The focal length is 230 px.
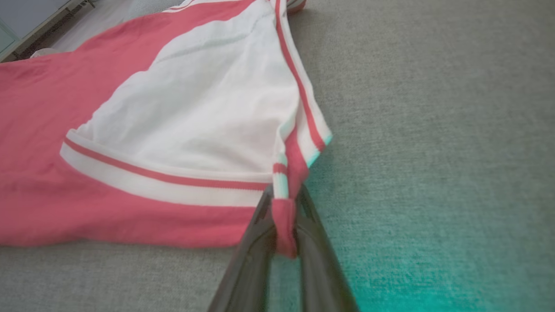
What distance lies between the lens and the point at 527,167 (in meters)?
0.083

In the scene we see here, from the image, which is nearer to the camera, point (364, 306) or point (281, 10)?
point (364, 306)

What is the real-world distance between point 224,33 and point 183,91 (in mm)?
45

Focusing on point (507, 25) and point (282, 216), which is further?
point (507, 25)

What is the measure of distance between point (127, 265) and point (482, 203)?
0.155 meters

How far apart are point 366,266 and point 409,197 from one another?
33mm

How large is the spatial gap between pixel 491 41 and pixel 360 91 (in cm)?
8.2

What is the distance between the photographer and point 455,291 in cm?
6.9

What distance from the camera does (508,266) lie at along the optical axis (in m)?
0.069

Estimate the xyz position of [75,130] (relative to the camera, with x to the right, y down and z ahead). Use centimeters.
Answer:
(-12.1, -1.5, 13.5)

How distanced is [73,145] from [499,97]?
0.225m

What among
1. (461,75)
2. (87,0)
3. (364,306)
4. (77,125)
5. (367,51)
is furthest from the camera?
(87,0)

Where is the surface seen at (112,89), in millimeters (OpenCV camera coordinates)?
(-136, -55, 189)

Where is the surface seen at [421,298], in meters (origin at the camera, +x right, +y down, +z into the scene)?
(0.048, 0.048, 0.070)

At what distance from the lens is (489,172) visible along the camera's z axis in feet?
0.281

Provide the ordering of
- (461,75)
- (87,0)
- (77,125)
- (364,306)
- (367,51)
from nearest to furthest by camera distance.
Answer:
(364,306)
(461,75)
(367,51)
(77,125)
(87,0)

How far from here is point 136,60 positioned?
0.683 feet

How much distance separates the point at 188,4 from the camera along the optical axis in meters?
0.245

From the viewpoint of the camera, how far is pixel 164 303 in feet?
0.295

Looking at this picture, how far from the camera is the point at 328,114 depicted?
0.120m

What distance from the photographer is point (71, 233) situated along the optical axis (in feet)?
0.379

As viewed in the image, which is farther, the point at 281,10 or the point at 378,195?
the point at 281,10

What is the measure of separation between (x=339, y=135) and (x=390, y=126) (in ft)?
0.079
